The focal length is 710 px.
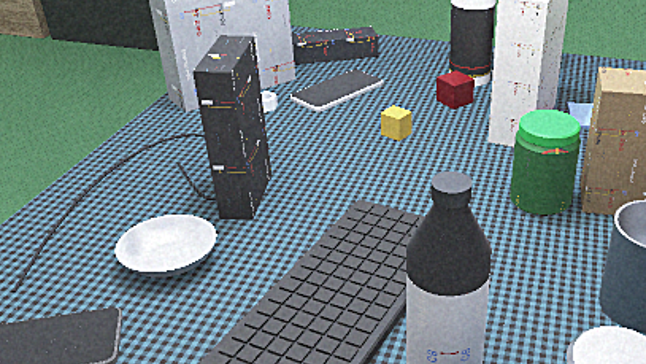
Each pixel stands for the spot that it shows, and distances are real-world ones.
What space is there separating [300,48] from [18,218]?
1.720 feet

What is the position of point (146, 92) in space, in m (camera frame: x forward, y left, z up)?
(2.817, 0.639, 0.326)

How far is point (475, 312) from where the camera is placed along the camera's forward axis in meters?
0.543

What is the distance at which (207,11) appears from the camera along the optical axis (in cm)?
104.6

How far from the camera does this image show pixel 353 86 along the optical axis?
1.125 m

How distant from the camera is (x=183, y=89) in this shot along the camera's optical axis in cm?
107.5

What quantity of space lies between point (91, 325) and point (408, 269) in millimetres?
325

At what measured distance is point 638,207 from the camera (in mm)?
656

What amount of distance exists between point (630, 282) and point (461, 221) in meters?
0.218

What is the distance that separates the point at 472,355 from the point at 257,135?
0.399 metres

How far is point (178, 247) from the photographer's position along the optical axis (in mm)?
803

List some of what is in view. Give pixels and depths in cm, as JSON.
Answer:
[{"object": "block", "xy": [396, 123], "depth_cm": 97.2}, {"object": "jar", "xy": [545, 162], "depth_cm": 76.9}]

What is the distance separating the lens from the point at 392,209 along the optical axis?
820 mm

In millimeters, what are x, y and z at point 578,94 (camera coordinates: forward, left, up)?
(1083, -400, 139)

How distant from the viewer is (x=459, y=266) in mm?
517
